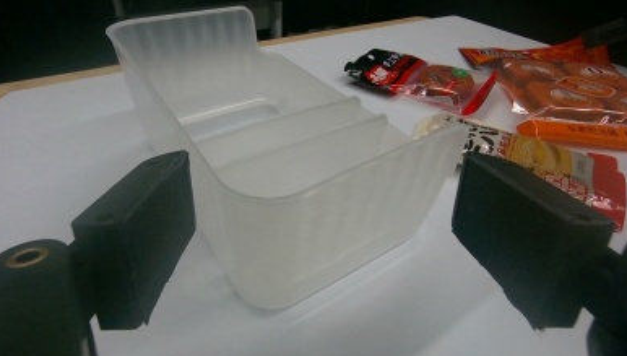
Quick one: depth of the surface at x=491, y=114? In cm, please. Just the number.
38.0
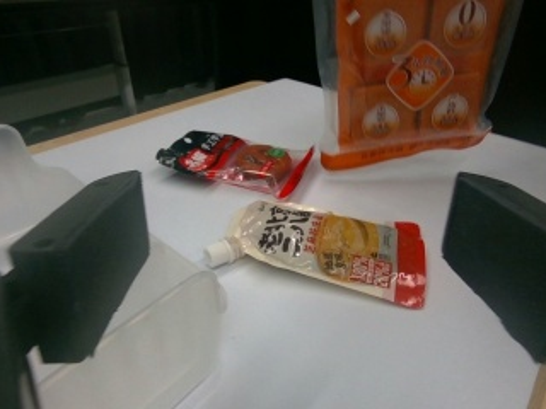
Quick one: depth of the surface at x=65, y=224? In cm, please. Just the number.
7.2
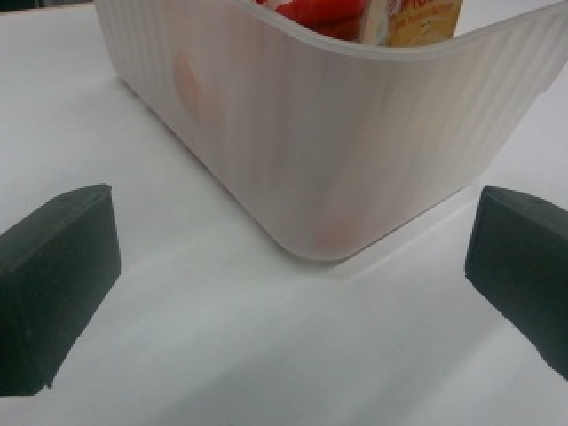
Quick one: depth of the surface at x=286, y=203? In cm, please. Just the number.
13.3
